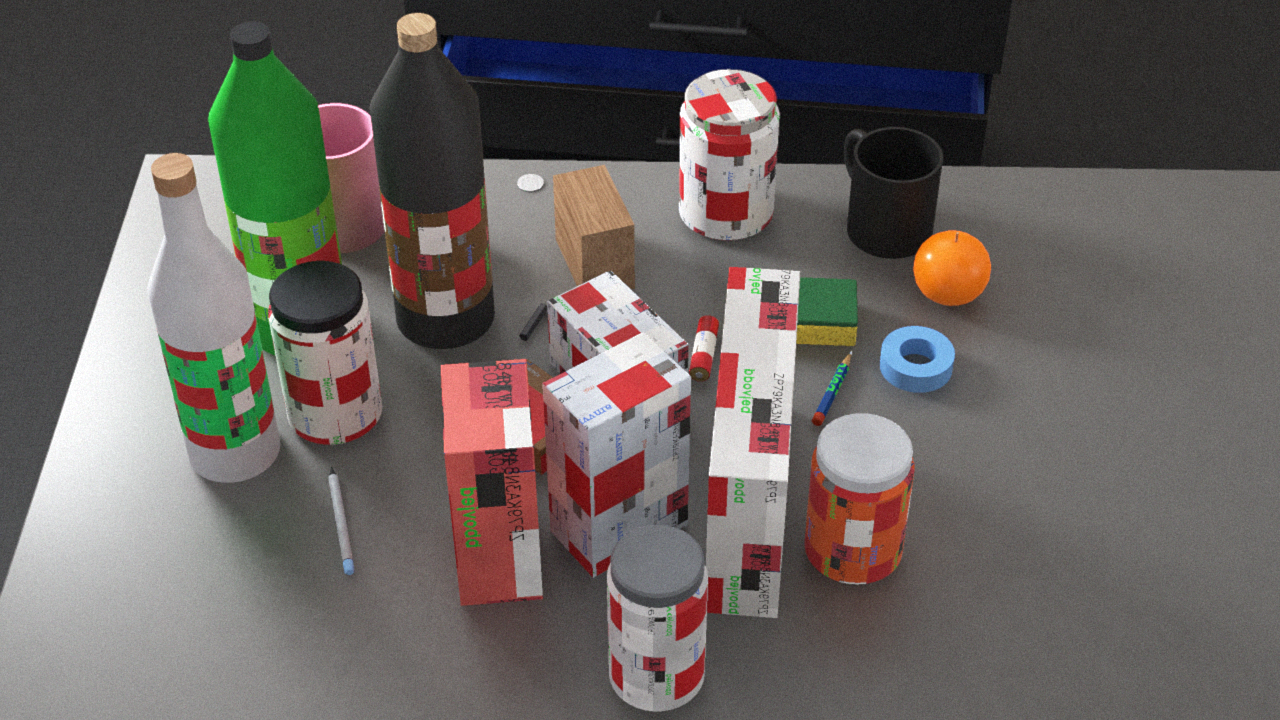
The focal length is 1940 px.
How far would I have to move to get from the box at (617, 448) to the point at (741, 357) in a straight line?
Roughly 0.4 ft in a straight line.
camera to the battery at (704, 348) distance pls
Its depth is about 5.5 ft.
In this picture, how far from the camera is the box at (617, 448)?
Somewhere near 4.7 ft.
